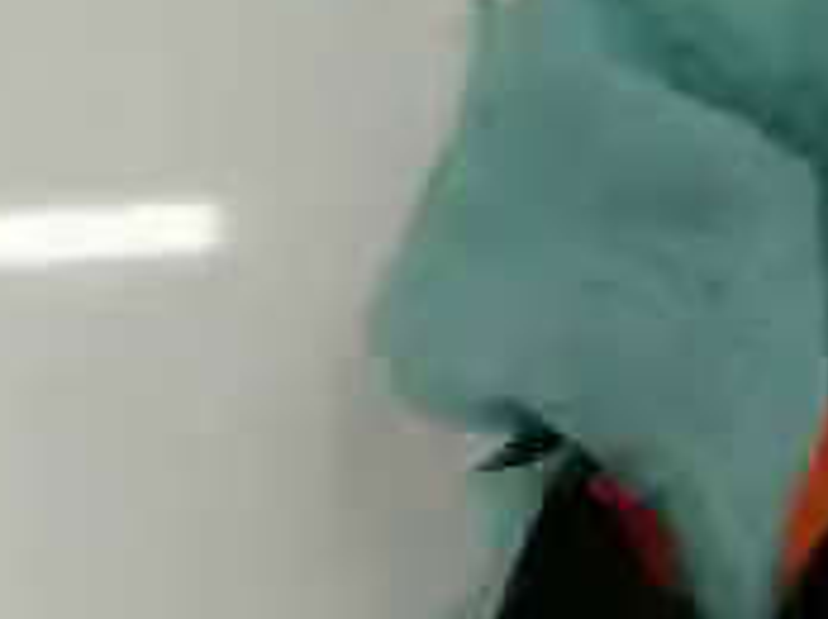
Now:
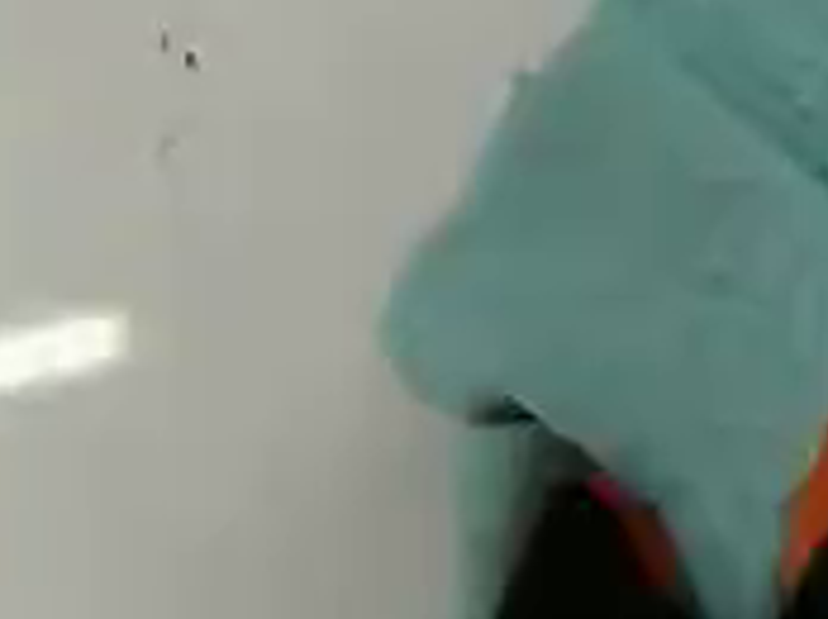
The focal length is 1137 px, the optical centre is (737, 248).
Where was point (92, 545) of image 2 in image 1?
out of view
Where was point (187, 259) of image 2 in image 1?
hidden
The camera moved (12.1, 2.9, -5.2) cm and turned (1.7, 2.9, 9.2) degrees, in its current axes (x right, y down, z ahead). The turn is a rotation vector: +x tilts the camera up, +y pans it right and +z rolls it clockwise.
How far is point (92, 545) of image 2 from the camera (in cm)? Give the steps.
Same point in image 1: out of view, so can't triangulate
Depth by eye ≈ 24.5 cm
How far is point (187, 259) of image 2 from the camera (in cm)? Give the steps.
Same point in image 1: hidden, so can't triangulate
Depth by eye ≈ 26.7 cm
